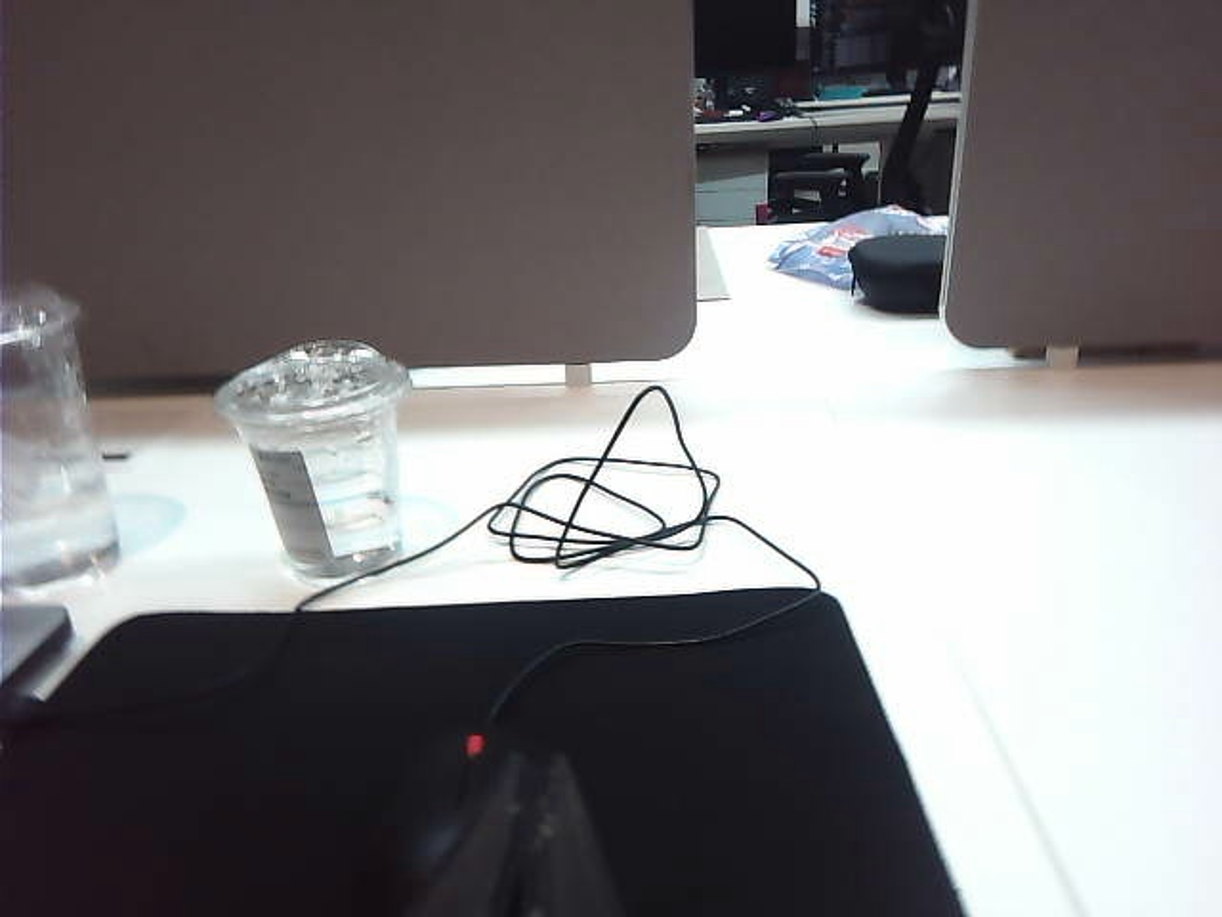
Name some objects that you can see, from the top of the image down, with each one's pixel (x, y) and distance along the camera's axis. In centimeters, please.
- black office chair: [821, 186]; 316.8 cm
- gray desk divider: [218, 188]; 67.9 cm
- gray desk divider: [1087, 211]; 66.7 cm
- plastic bag: [820, 255]; 106.7 cm
- black case: [902, 274]; 87.9 cm
- clear plastic cup: [317, 421]; 42.3 cm
- clear plastic cup: [56, 507]; 46.0 cm
- black cable: [531, 535]; 50.1 cm
- black mouse pad: [762, 770]; 32.6 cm

